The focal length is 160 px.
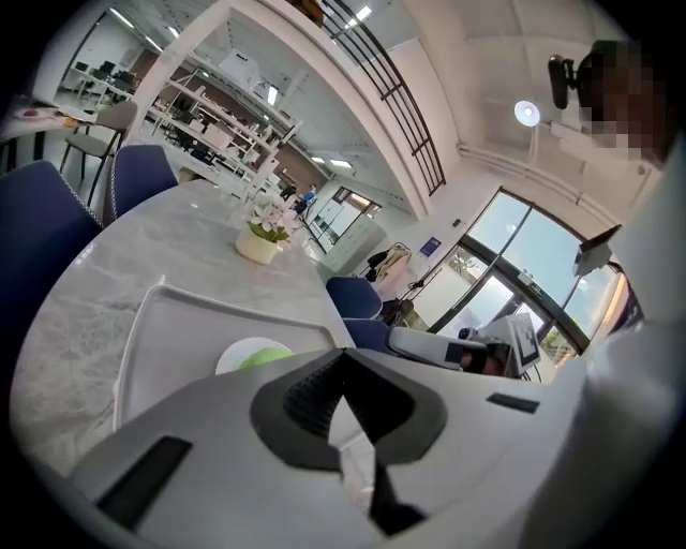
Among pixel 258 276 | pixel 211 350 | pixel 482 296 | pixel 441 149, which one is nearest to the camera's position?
pixel 211 350

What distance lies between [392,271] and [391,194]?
8.090 ft

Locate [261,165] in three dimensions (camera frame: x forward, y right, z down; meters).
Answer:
(2.021, -1.198, -1.582)

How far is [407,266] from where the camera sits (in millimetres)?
3328

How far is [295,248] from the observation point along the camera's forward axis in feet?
2.706

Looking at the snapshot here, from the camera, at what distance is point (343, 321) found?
0.610 meters

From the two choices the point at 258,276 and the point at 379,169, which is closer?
the point at 258,276

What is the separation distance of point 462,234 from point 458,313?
1770mm

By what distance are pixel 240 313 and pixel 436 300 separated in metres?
3.666

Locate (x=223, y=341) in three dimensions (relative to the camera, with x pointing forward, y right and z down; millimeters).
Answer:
(211, -186, 110)

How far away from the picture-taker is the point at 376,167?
333.9cm

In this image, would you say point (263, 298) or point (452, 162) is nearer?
point (263, 298)

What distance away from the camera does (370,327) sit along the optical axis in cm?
58.4

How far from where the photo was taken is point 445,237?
323.1 centimetres

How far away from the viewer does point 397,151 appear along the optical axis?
241.9 centimetres

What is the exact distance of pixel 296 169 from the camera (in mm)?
5207

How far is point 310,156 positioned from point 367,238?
3863 mm

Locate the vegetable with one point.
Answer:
(266, 355)
